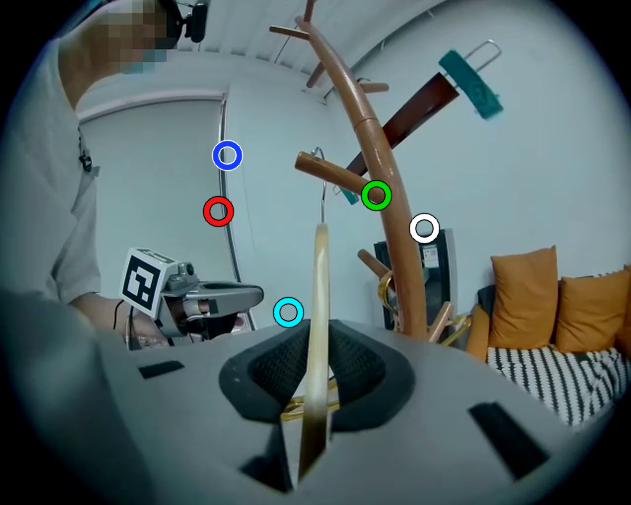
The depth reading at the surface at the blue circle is 28 inches.
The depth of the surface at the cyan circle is 33 inches.
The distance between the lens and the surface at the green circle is 6 inches.
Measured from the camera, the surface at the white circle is 36 inches away.
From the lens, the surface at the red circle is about 35 inches away.
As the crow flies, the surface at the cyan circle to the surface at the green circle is 34 inches.
